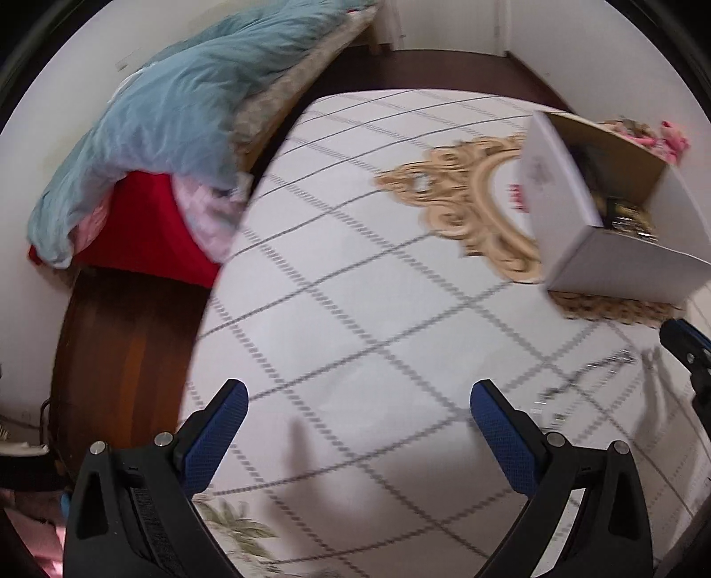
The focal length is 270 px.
The spot at (x=192, y=347) is how far from the camera? I need it in inches. Round it. Approximately 28 in.
The spot at (x=195, y=188) is how far from the camera? I need it in inches. Round it. Approximately 12 in.
The spot at (x=125, y=337) is how far from the camera? I need it in inches. Round it. Approximately 31 in.
The spot at (x=171, y=169) is how far from the camera? I need it in inches. Round it. Approximately 11 in.
